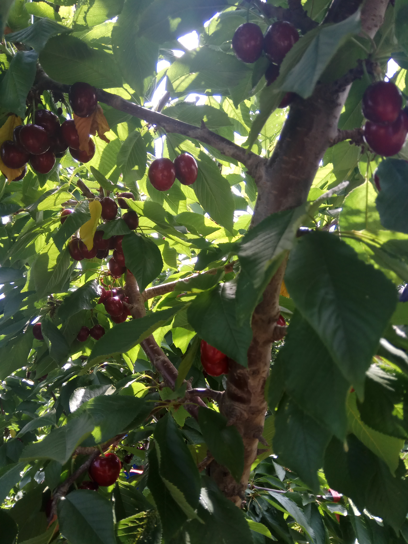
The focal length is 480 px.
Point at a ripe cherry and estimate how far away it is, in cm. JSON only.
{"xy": [382, 102], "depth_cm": 26.7}
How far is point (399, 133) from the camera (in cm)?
27.5
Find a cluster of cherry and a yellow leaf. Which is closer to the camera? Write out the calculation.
Cluster of cherry: pixel (266, 43), depth ≈ 30.2 cm
Yellow leaf: pixel (91, 224), depth ≈ 42.8 cm
Compare the depths: 30.2 < 42.8
Answer: cluster of cherry
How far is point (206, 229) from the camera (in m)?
0.484
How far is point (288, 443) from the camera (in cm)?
23.4
